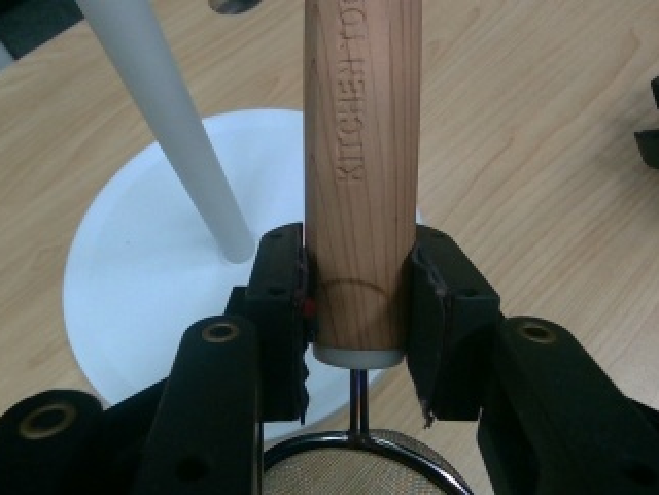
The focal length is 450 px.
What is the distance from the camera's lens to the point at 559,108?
299 mm

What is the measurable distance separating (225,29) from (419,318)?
341 mm

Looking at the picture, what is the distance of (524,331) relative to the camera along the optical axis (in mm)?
74

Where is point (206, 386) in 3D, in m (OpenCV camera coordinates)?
(-0.017, 0.019, 0.059)

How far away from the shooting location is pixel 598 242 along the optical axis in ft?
0.83

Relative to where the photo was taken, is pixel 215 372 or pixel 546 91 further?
pixel 546 91

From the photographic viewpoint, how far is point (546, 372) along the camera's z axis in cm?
6.4

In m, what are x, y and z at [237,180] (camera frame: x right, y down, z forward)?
(-0.058, -0.042, 0.280)

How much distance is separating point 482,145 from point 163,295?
21.6 cm

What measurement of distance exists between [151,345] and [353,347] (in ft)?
0.57

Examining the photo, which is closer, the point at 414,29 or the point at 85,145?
the point at 414,29

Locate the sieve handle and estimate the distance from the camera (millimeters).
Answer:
[363,176], 91 millimeters

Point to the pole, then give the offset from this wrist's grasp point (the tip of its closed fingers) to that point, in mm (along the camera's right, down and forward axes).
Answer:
[174, 124], offset (-62, -52, 47)

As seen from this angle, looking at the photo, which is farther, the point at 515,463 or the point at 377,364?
the point at 377,364

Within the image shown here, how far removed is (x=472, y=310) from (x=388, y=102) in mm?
43

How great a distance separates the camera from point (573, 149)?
0.931ft

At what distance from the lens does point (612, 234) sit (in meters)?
0.26

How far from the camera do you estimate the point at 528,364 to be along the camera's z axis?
66 mm

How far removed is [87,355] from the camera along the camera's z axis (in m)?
0.23
